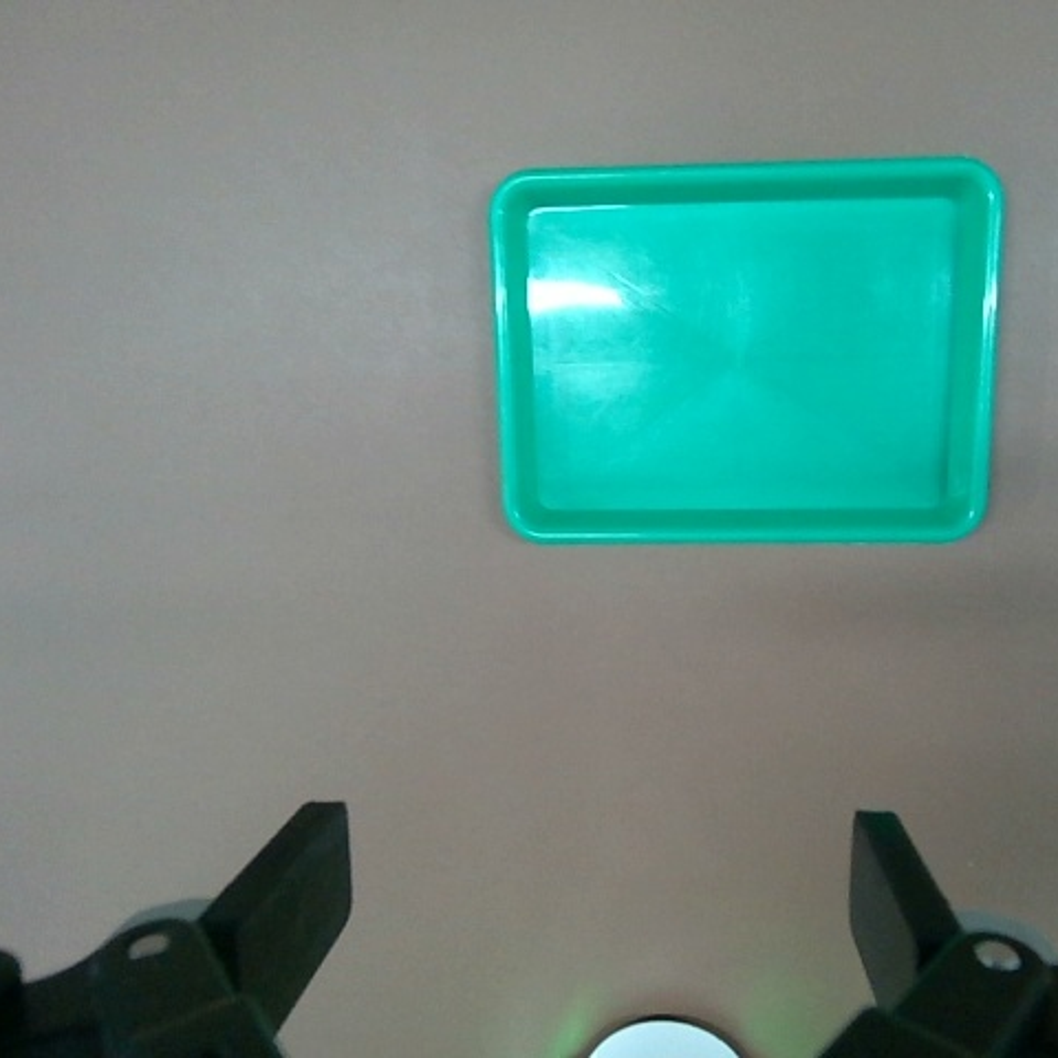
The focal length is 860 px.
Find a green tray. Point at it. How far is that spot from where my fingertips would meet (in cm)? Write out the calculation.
Where the fingertips would meet: pixel (601, 861), depth: about 16.4 cm
Green tray: pixel (748, 351), depth: about 60.2 cm
Ahead = object depth - fingertip depth = 60.2 - 16.4 = 43.8 cm
Right of the fingertips: about 7.6 cm
Down from the fingertips: about -19.4 cm
Total distance = sqrt(ahead^2 + right^2 + down^2) = sqrt(43.8^2 + 7.6^2 + (-19.4)^2) = 48.5 cm
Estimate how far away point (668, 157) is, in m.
0.58
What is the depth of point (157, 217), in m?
0.60
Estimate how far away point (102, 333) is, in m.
0.62
